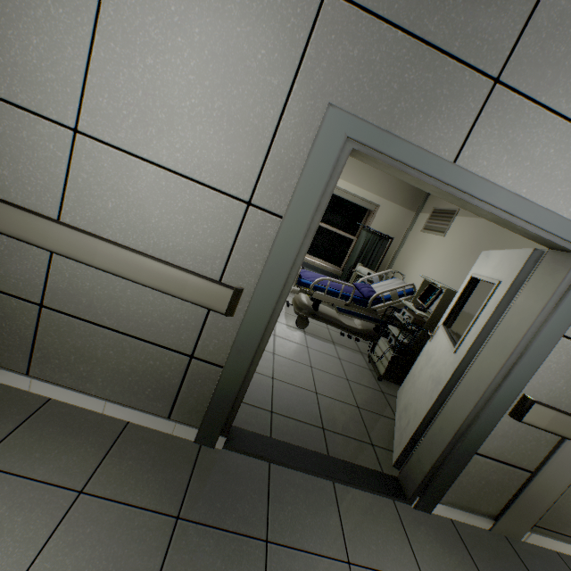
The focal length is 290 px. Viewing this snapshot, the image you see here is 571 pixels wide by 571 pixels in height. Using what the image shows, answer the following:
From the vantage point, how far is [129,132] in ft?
4.69

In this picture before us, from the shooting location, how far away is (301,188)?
4.89 feet

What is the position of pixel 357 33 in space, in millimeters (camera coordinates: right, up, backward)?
(335, 1175, -1331)

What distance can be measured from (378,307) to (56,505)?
12.8 ft

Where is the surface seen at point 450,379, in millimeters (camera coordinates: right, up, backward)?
(1272, -728, -2207)

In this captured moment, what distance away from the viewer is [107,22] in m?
1.30

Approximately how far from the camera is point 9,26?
4.25ft

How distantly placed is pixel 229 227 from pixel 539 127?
5.52 ft

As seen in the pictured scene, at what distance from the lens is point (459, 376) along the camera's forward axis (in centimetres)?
218

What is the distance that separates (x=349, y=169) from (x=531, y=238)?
494cm

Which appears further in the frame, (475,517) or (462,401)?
(475,517)

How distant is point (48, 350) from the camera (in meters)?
1.76

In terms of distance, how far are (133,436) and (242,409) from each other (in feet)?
2.78

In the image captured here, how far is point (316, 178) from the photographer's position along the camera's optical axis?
58.1 inches

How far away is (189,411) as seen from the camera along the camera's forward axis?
1.91 m

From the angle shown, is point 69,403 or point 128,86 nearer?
point 128,86

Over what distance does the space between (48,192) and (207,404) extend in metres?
1.52

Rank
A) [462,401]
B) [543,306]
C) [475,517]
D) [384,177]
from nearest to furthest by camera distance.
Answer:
[543,306] < [462,401] < [475,517] < [384,177]

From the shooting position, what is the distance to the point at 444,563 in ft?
6.07

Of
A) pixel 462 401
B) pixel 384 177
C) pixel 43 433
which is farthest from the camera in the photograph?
pixel 384 177

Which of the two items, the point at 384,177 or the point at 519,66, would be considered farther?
the point at 384,177

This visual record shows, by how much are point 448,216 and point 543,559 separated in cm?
454

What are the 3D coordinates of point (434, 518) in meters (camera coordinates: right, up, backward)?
(1.12, -1.75, -2.15)
